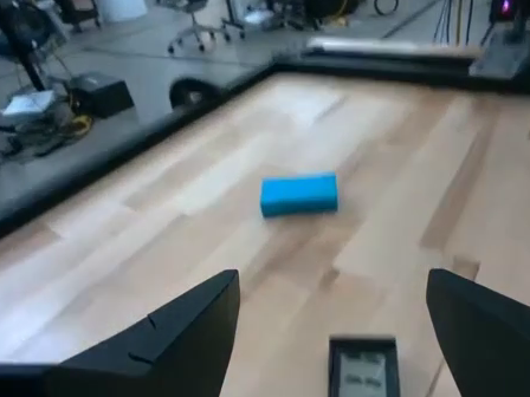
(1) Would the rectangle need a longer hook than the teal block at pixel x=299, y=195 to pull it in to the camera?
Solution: no
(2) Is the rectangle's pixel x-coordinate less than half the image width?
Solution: no
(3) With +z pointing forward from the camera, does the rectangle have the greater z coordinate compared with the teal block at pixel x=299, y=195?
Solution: no
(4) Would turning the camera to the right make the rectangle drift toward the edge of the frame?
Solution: no
